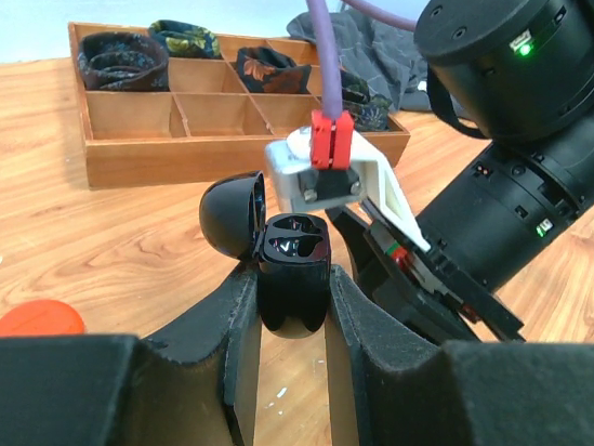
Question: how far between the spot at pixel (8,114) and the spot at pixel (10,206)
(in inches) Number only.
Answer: 5.6

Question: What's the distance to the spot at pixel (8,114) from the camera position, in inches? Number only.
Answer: 16.6

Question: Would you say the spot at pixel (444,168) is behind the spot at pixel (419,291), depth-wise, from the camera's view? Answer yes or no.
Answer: yes

